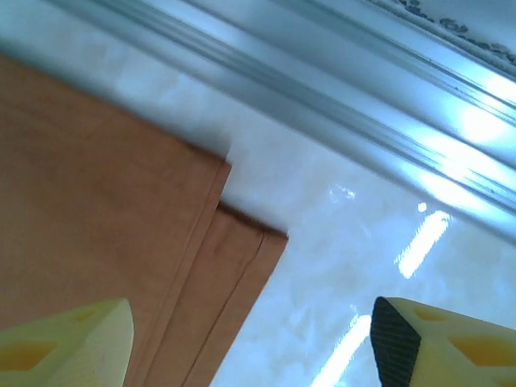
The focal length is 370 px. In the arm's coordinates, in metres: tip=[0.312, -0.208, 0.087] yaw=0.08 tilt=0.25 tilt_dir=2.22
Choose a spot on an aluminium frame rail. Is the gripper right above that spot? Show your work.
Aluminium frame rail: pixel (345, 107)
Spot straight below the gripper: (276, 213)
Offset right in the image ≈ 0.030 m
Offset up in the image ≈ 0.047 m
Image right, in the arm's axes = (cos(yaw), sin(yaw)) = (cos(0.08), sin(0.08)) = (0.997, 0.080)
Image up, in the arm's axes = (-sin(yaw), cos(yaw)) = (-0.080, 0.997)
Move = offset right × image right + offset up × image up = 0.030 × (0.997, 0.080) + 0.047 × (-0.080, 0.997) = (0.026, 0.049) m
Target = tip + move = (0.312, -0.208) + (0.026, 0.049) = (0.338, -0.159) m
Length of the move = √(0.026² + 0.049²) = 0.055 m
Lined up (within 0.02 m)? 0.055 ≥ 0.02, so no
